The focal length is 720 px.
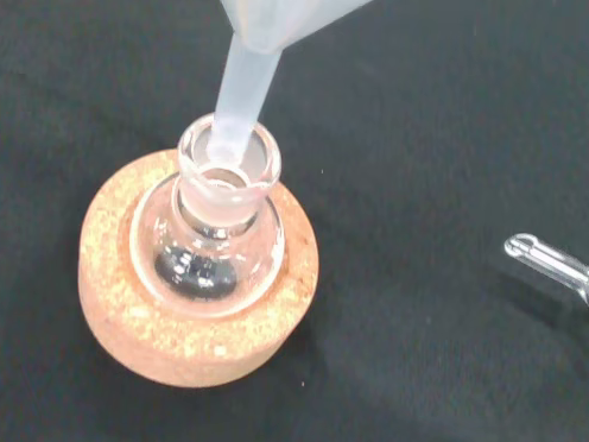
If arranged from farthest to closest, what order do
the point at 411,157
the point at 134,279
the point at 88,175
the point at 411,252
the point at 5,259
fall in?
the point at 411,157
the point at 411,252
the point at 88,175
the point at 5,259
the point at 134,279

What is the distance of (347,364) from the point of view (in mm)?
267

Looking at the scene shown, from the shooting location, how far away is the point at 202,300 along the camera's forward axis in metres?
0.23

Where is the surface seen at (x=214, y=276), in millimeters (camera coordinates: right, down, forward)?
(-25, 18, 230)

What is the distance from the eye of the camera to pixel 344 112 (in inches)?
12.84

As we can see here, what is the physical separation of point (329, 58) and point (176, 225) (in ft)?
0.48

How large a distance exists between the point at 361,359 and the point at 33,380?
113 millimetres

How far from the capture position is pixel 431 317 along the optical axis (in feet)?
0.94

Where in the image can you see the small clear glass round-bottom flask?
(216,227)

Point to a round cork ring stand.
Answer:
(195, 316)

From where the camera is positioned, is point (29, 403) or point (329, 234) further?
point (329, 234)

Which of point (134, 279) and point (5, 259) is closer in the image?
point (134, 279)

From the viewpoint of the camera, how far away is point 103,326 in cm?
23.0

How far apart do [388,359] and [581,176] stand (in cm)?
15.1

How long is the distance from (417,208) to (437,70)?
8.4 cm

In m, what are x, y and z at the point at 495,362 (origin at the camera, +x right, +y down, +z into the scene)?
(0.080, 0.057, 0.286)

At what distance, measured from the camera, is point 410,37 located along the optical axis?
36.3 cm

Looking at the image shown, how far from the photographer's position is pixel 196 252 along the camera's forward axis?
0.23m

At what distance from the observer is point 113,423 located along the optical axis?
233 mm
